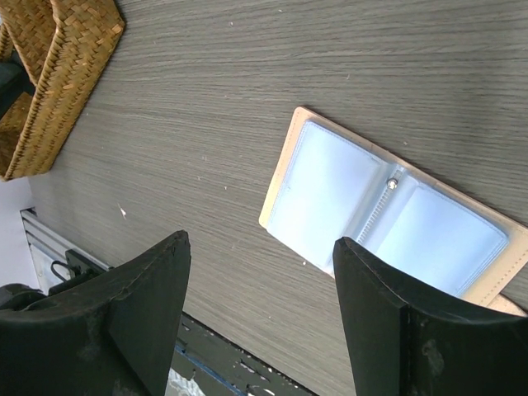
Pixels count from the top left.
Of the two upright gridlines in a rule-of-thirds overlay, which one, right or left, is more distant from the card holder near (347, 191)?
left
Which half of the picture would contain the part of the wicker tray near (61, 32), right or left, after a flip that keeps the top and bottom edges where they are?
right
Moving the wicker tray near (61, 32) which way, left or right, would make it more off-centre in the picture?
left
